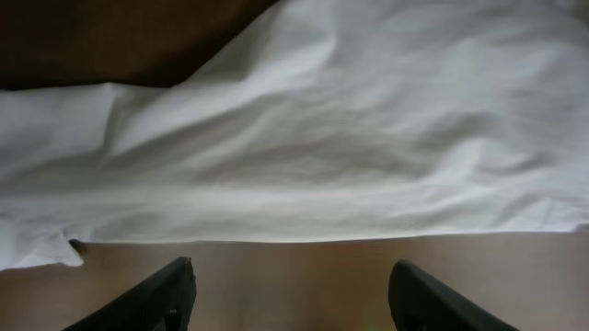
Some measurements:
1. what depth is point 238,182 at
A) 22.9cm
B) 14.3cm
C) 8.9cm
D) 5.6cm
A
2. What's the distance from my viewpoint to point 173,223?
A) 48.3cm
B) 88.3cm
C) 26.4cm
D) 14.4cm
C
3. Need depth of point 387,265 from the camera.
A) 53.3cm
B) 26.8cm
B
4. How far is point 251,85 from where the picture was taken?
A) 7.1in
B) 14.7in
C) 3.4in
A
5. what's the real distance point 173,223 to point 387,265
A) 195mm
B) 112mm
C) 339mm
A
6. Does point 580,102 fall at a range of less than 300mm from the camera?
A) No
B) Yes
B
